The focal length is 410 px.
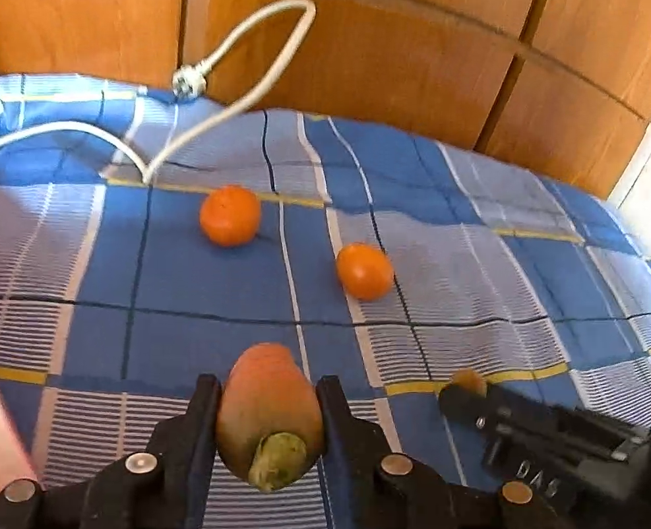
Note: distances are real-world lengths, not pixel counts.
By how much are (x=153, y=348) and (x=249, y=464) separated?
4.90 inches

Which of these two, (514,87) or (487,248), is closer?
(487,248)

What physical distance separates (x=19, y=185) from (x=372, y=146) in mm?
322

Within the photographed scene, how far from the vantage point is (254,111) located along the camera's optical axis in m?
0.406

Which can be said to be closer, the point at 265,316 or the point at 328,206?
the point at 265,316

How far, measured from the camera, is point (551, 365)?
0.266 m

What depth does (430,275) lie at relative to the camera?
0.297 m

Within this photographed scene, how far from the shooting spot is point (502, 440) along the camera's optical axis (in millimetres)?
131

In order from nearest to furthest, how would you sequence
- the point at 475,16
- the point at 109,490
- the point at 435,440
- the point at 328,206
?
the point at 109,490
the point at 435,440
the point at 328,206
the point at 475,16

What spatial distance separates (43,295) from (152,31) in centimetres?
28.2

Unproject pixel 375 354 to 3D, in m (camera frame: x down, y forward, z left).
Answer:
(0.053, 0.234, -0.030)

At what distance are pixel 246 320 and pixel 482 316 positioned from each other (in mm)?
171

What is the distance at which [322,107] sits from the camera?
1.406 feet

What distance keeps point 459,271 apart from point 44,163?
33.9 cm

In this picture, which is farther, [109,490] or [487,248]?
[487,248]

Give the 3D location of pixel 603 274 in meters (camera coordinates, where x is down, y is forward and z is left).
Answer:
(0.008, 0.391, -0.326)

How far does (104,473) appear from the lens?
0.207 ft

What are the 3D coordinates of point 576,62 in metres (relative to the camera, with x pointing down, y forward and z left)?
(-0.277, 0.432, -0.359)

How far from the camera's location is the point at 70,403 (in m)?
0.154

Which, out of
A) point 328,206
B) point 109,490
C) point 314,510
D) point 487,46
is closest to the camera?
point 109,490

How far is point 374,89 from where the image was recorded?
427mm

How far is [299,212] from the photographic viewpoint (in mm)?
301

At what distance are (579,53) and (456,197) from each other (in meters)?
0.321
